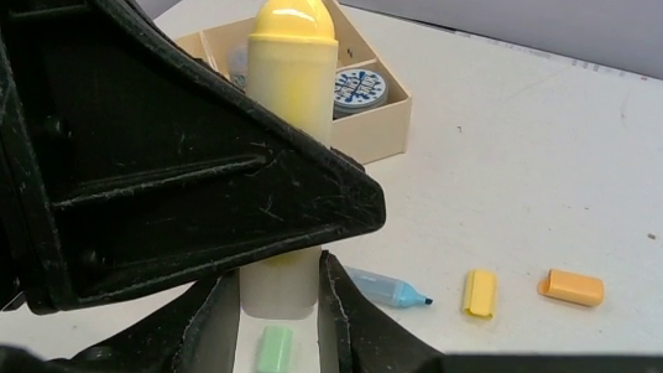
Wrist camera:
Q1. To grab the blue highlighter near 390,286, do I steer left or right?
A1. Right.

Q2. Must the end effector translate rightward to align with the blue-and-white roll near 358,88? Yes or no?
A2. Yes.

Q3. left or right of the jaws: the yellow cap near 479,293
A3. Right.

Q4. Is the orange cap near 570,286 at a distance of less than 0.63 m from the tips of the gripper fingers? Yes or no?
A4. Yes.

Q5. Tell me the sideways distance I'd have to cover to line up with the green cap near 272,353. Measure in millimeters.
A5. 15 mm to the left.

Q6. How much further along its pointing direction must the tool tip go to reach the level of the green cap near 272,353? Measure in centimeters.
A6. Around 6.9 cm.

